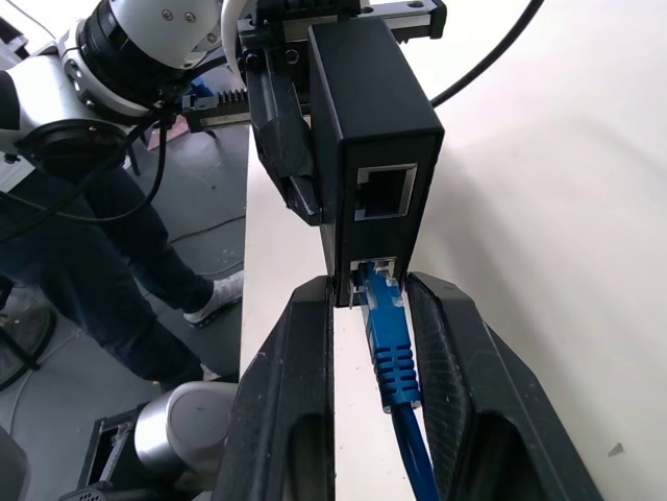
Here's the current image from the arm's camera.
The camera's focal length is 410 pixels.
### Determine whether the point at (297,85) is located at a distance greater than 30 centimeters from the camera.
no

